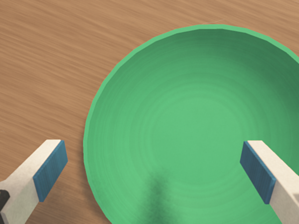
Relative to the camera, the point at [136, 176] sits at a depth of 19.4 cm.
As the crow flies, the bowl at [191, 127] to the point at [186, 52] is 6.7 cm.
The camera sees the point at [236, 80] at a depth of 17.9 cm.
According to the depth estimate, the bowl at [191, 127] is 19.3 cm from the camera.
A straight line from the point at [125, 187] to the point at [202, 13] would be 16.7 cm long.
